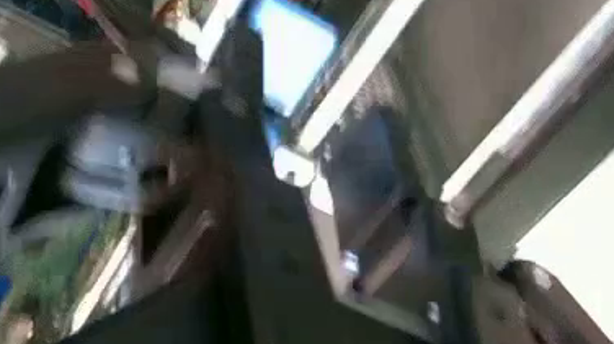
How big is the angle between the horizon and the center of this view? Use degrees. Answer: 56°
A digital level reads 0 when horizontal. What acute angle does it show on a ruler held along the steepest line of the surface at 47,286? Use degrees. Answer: 2°
